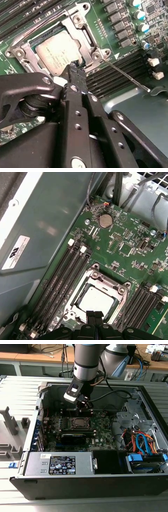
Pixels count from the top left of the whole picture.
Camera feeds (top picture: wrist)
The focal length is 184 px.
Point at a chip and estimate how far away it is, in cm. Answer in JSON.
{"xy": [56, 53], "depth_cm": 19.7}
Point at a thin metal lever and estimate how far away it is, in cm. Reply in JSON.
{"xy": [123, 73], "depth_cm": 21.8}
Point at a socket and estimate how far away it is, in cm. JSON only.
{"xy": [19, 50], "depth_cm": 19.4}
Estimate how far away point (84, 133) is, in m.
0.08
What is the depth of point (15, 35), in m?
0.19
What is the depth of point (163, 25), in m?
0.20
